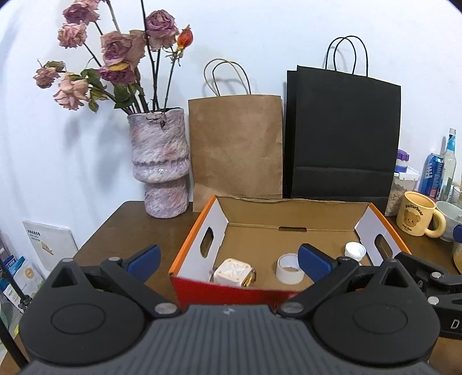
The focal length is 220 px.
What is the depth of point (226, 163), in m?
0.464
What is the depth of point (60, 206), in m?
0.644
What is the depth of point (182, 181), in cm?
48.6
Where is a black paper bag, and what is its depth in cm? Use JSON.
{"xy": [347, 116], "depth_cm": 36.1}
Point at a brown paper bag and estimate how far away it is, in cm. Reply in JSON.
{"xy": [234, 132], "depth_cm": 44.2}
